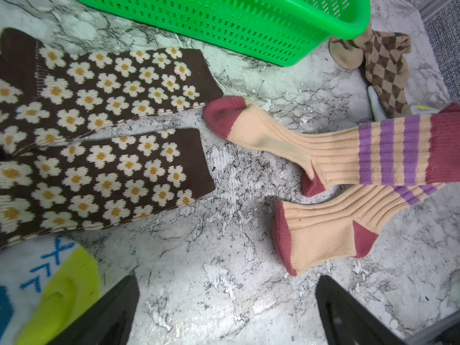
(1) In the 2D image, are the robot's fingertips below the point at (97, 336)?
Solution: No.
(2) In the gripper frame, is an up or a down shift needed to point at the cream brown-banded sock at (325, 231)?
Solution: Down.
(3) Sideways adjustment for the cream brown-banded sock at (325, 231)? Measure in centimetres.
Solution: 13.0 centimetres right.
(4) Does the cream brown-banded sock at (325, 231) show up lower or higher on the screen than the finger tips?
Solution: Higher.
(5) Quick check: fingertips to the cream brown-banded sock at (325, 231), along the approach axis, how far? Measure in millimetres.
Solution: 127 millimetres.
